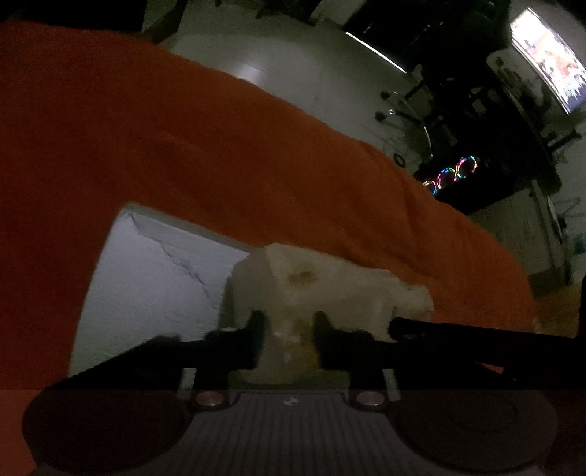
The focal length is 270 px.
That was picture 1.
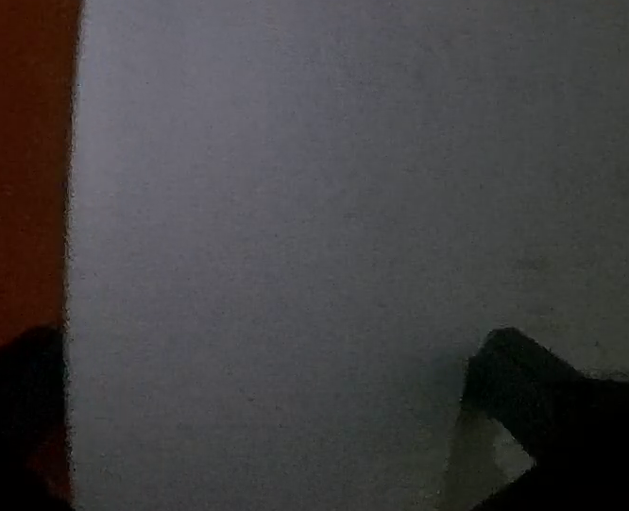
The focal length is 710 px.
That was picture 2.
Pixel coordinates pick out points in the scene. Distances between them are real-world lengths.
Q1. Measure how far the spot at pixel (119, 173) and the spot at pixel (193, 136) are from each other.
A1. 1.7 cm

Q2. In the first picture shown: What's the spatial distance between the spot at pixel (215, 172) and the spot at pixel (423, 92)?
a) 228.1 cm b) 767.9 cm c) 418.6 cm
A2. a)

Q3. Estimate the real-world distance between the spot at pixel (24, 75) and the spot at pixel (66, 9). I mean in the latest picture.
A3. 2.4 cm

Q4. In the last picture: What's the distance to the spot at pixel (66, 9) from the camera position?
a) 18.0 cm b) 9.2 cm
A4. a)

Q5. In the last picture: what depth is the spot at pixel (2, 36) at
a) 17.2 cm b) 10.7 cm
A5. a)

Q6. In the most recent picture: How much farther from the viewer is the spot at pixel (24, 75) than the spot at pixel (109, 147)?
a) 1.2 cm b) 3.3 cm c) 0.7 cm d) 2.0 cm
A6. b)

